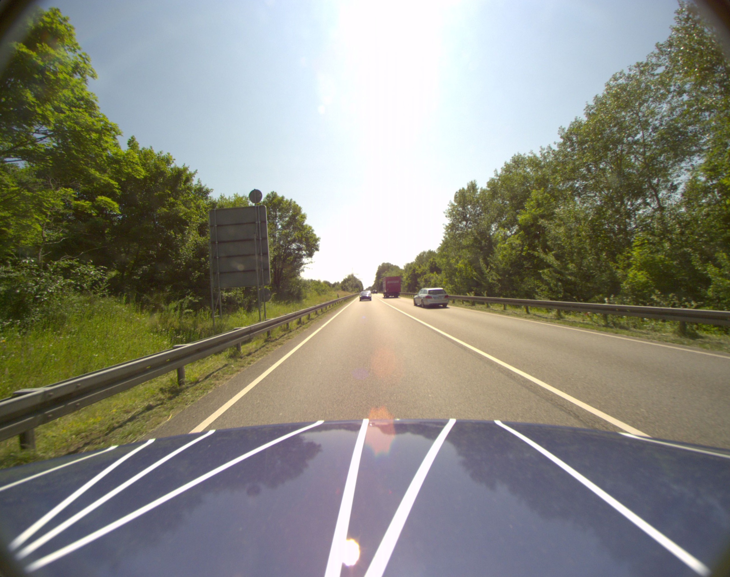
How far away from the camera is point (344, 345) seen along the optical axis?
7721 mm

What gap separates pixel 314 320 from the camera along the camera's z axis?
1441 cm

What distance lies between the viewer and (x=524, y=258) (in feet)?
66.5

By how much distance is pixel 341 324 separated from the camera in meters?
12.6

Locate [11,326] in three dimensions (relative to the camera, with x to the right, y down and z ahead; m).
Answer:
(-8.08, 0.81, 5.83)

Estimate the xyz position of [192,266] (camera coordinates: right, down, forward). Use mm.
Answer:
(-9023, -1311, 13268)

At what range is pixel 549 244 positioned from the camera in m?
14.1

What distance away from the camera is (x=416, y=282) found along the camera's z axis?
2158 inches

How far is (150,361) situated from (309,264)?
87.1 ft

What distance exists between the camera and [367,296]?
35.4 meters

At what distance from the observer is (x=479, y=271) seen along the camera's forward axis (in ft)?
74.7

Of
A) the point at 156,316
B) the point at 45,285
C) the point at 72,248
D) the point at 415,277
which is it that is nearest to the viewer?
the point at 45,285

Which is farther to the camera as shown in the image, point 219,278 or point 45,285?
point 219,278

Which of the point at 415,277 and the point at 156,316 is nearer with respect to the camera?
the point at 156,316

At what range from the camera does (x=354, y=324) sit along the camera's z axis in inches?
489

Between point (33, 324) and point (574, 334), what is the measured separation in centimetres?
1460

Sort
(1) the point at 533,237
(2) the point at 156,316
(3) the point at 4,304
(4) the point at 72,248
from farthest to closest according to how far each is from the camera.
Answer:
(1) the point at 533,237
(4) the point at 72,248
(2) the point at 156,316
(3) the point at 4,304

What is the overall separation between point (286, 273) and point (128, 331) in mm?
20942

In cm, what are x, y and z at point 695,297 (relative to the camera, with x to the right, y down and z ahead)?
(1128, 21, 879)

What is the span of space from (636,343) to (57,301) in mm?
15469

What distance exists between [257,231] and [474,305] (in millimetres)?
14823

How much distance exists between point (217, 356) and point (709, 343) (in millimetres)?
11456

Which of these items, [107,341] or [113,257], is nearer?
[107,341]
